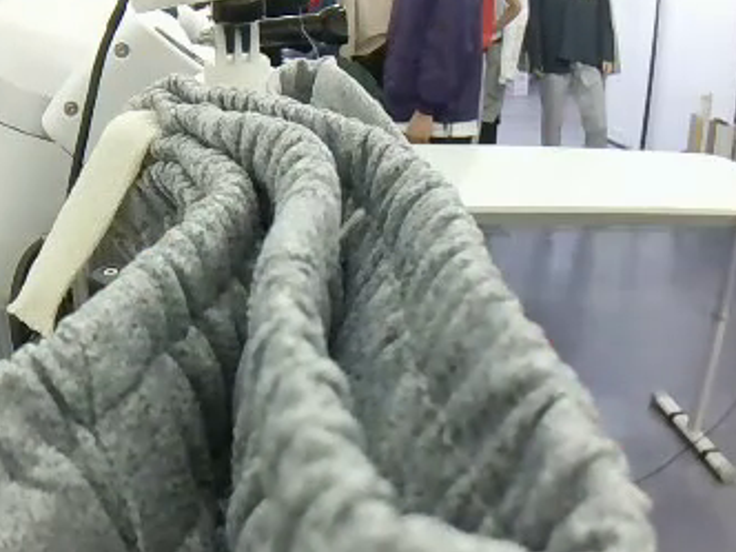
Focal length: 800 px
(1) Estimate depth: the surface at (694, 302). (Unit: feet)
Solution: 11.3 feet.
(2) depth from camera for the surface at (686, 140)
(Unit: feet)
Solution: 16.8 feet.
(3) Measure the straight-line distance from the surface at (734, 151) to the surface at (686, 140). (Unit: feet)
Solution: 2.1 feet.
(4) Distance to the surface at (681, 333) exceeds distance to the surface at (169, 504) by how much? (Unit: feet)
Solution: 10.1 feet.
